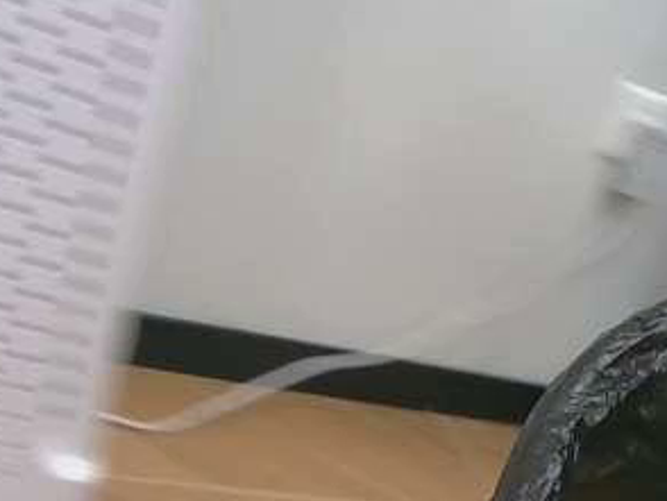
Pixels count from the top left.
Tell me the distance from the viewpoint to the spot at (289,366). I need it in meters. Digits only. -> 1.005
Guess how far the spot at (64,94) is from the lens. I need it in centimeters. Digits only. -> 42.0
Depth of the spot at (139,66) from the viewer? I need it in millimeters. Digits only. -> 427
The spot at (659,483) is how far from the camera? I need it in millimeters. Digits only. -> 264
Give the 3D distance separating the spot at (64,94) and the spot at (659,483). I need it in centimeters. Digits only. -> 30.3
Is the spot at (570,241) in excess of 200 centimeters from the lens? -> No
